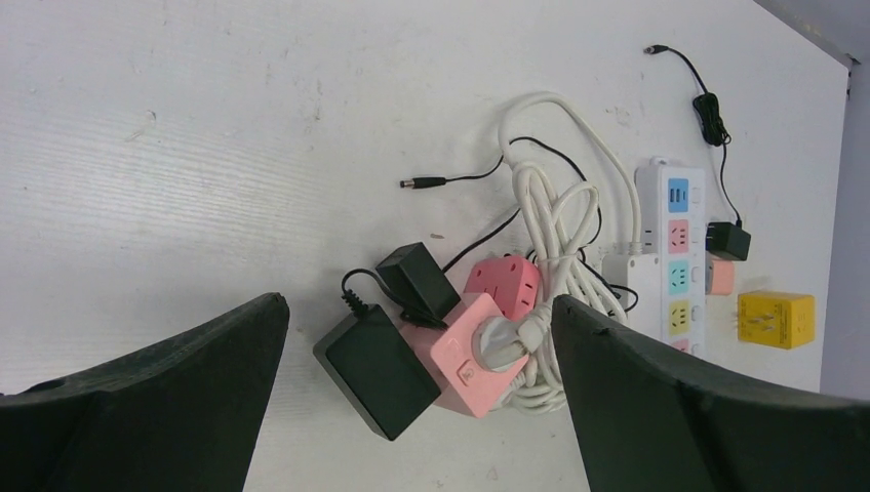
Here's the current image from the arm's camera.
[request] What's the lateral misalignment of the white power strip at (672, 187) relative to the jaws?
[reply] 24.2 cm right
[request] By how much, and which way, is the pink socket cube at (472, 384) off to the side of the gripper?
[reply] 2.9 cm right
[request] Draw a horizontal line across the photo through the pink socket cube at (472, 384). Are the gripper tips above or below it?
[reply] above
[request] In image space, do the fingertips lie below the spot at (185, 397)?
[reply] no
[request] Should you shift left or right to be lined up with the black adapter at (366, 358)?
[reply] left
